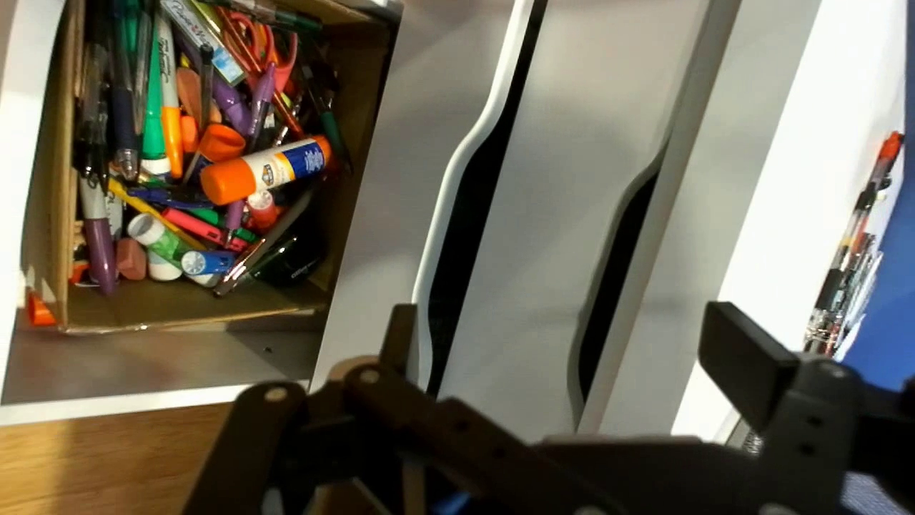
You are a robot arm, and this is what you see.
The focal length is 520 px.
The span of the glue stick @ 236,177 along its longest direction is 10 centimetres.
The distance from the camera to the glue stick @ 236,177 is 36 centimetres.
